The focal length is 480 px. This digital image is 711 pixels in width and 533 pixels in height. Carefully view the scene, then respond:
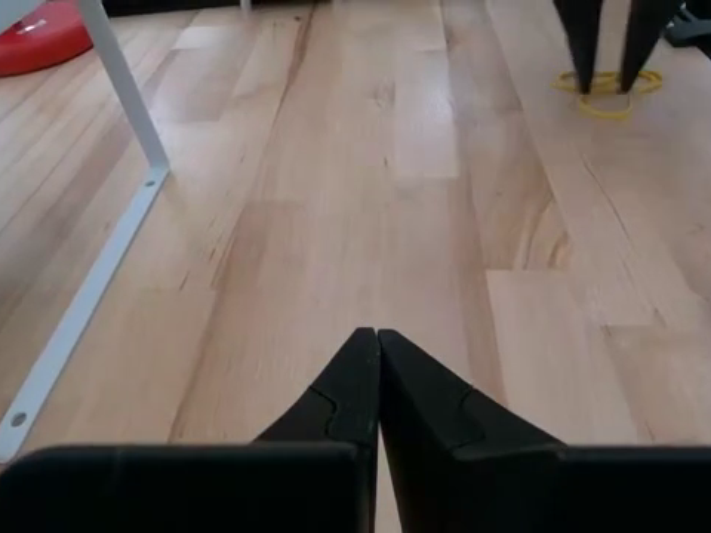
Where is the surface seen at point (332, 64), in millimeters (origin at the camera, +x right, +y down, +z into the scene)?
(-21, -182, 431)

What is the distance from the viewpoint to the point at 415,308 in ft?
0.765

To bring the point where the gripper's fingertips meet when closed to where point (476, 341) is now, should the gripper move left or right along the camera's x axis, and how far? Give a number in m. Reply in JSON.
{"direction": "right", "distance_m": 0.049}

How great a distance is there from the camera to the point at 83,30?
19.85 inches

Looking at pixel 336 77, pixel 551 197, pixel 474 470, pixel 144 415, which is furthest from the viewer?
pixel 336 77

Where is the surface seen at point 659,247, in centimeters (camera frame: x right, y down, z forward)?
(15.4, -0.9, 24.8)

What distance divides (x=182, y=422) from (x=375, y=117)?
10.07 inches

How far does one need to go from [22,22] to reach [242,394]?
0.545 m

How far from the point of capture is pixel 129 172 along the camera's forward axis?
0.338 metres

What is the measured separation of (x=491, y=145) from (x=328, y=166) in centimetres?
10.9

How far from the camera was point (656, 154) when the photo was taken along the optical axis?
302 mm

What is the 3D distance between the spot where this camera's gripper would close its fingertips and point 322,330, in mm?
121

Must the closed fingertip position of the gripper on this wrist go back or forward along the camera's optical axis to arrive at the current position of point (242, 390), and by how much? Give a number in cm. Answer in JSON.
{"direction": "forward", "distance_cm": 9.9}

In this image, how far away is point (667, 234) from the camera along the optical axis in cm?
25.4

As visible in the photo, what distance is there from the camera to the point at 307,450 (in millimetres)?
35

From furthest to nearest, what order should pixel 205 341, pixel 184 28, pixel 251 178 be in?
pixel 184 28, pixel 251 178, pixel 205 341

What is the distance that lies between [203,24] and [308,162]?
12.72 inches

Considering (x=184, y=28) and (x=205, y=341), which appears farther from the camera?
(x=184, y=28)

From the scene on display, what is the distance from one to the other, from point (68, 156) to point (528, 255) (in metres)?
0.341

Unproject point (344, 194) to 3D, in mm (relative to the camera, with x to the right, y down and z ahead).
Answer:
(-7, -45, 300)

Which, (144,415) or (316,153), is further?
(316,153)

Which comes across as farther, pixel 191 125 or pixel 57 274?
pixel 191 125

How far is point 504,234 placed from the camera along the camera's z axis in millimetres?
264

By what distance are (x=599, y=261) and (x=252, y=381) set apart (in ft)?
0.588

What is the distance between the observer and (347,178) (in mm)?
310

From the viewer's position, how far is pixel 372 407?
7.0 cm

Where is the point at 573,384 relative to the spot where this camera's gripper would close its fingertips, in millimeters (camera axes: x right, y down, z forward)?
(84, 28, 89)
